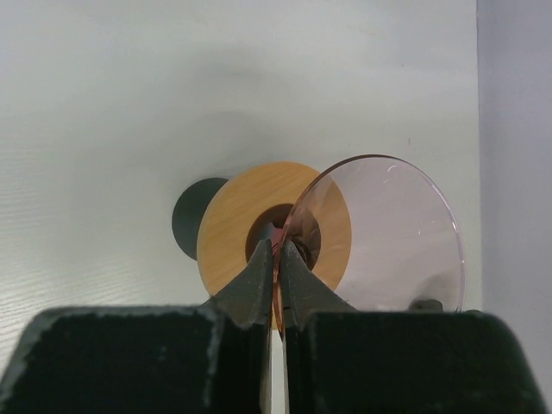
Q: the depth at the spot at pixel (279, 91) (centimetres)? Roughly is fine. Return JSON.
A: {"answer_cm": 38}
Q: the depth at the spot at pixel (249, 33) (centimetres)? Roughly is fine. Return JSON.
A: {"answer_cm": 36}
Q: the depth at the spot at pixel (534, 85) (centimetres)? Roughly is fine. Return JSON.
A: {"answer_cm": 51}
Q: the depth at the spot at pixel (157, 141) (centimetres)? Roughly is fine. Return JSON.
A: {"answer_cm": 32}
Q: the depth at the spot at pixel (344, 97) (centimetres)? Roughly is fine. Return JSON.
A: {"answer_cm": 43}
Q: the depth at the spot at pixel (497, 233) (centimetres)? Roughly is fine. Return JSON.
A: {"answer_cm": 59}
